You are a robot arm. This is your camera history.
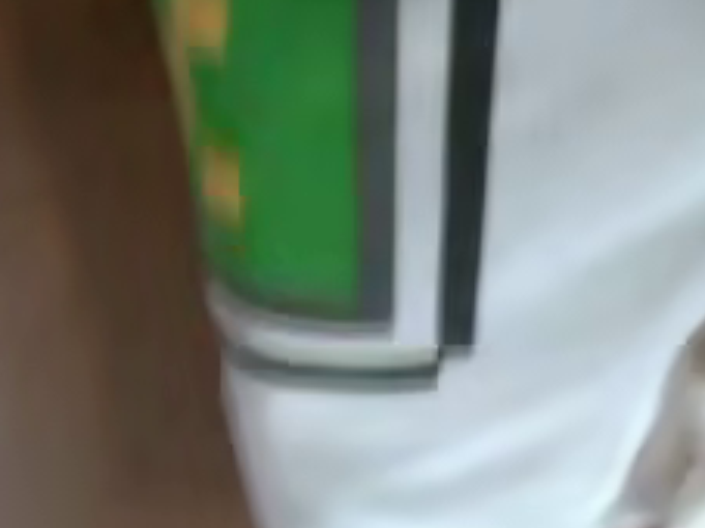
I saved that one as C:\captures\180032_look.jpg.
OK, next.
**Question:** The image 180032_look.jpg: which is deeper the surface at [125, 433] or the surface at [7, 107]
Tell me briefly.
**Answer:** The surface at [125, 433].

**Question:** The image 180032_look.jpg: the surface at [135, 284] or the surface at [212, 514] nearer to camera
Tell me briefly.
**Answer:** That would be the surface at [135, 284].

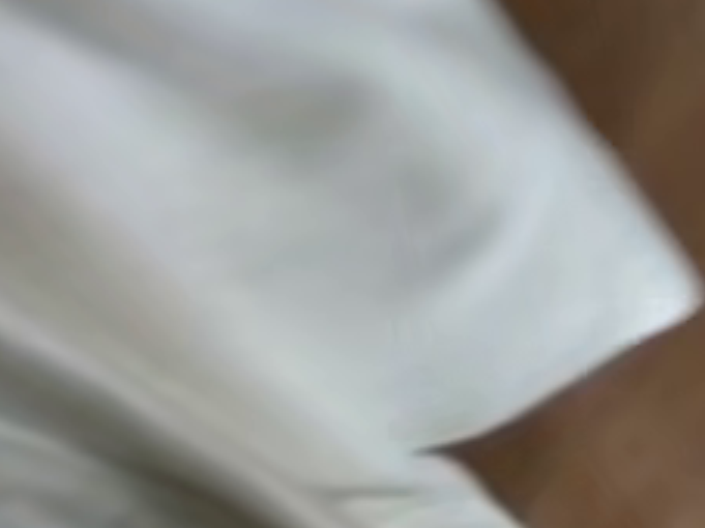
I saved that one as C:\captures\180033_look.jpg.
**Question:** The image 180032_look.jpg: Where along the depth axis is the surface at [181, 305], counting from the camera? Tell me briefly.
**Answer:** I'd say 206 mm.

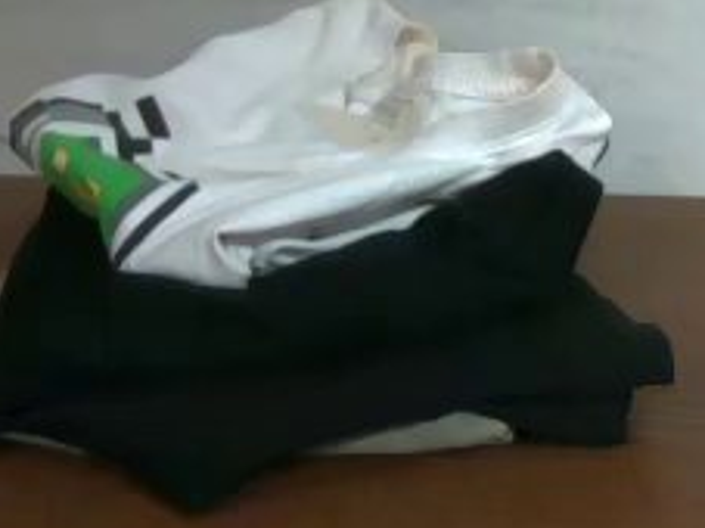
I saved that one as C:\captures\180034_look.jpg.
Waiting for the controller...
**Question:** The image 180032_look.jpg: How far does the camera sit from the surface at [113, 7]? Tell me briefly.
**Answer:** Estimated at 175 mm.

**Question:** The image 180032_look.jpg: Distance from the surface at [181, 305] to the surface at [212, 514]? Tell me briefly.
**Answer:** Close to 55 mm.

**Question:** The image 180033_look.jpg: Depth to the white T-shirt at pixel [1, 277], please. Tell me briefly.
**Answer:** Estimated at 93 mm.

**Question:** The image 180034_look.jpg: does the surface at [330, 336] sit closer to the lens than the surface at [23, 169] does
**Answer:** yes

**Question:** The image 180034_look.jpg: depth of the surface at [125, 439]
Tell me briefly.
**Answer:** Roughly 402 mm from the viewpoint.

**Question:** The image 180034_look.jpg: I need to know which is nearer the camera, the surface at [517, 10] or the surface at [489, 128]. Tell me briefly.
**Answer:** Looks like the surface at [489, 128].

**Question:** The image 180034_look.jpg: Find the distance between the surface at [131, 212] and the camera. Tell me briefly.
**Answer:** Looks like 443 mm.

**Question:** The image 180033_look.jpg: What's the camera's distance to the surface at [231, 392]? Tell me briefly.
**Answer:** Its depth is about 106 mm.

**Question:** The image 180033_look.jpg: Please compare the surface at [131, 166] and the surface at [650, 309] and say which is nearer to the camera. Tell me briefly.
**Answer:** The surface at [131, 166] is the nearer one.

